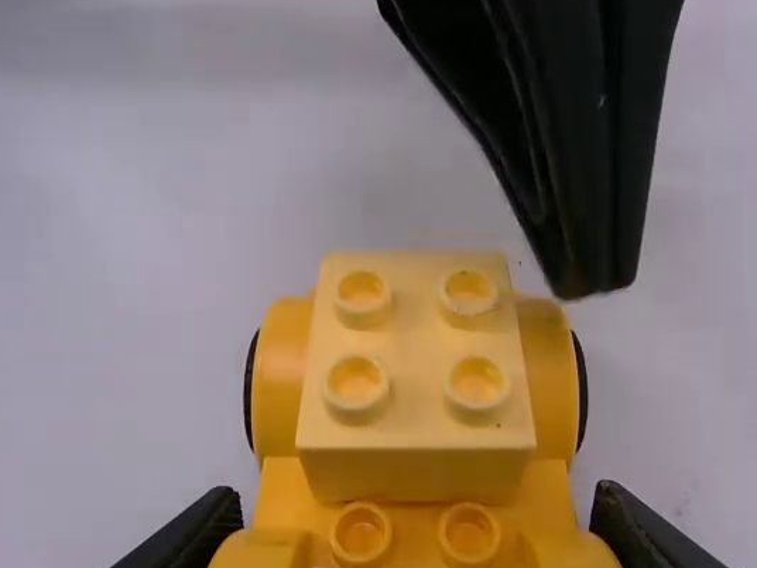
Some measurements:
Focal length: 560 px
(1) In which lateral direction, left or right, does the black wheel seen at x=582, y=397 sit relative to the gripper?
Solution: right
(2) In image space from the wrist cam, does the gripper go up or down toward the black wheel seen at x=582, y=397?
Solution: up
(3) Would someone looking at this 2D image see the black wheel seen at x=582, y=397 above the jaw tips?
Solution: yes
